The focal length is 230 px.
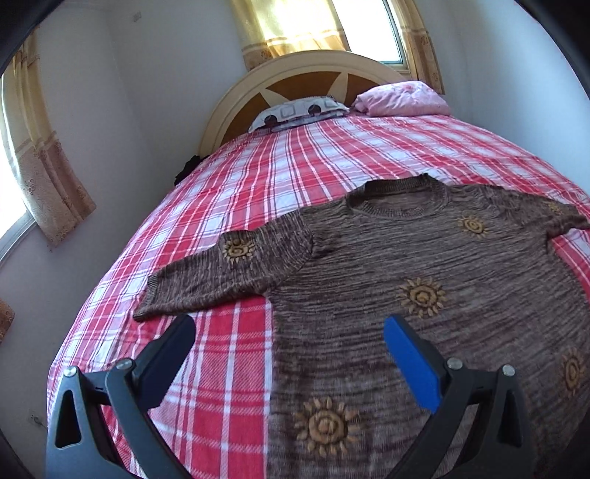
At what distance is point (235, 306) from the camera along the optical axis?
10.91 inches

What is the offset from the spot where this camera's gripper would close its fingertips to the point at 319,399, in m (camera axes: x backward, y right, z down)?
(-0.028, 0.026, 0.091)

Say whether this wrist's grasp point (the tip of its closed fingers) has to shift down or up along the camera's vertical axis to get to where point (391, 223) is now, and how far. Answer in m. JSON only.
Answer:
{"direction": "up", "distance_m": 0.075}

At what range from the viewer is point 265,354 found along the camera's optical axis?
21.3cm

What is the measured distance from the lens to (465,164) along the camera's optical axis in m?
0.40

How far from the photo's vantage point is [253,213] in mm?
451

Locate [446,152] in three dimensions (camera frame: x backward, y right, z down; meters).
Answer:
(-0.485, 0.456, -0.283)

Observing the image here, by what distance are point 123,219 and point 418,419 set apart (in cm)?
174.6

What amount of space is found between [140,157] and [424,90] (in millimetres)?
2208

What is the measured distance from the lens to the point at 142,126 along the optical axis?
1.49m

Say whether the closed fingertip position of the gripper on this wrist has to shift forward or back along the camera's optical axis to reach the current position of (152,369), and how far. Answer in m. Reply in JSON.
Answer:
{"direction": "back", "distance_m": 0.064}

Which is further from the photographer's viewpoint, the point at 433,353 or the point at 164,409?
the point at 164,409

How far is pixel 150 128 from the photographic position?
1.51 metres

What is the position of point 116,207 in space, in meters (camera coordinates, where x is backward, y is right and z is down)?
(-1.208, -1.195, -0.298)

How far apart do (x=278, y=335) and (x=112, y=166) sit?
1.73 metres

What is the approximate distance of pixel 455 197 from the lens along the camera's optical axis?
0.31 meters

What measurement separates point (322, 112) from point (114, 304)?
1.38 metres

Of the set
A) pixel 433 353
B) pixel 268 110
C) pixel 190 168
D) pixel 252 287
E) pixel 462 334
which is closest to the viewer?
pixel 433 353

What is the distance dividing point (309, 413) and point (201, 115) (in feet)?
6.44

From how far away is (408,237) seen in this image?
0.28m

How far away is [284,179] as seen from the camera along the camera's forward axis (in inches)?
21.71

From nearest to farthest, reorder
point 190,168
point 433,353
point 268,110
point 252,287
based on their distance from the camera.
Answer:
point 433,353
point 252,287
point 268,110
point 190,168

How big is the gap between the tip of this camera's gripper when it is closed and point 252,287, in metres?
0.15

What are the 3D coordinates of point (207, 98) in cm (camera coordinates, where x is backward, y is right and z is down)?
(-141.1, -64.7, -121.6)

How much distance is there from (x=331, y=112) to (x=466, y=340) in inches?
54.41

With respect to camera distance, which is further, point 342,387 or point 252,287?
point 252,287

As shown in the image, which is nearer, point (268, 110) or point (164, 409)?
point (164, 409)
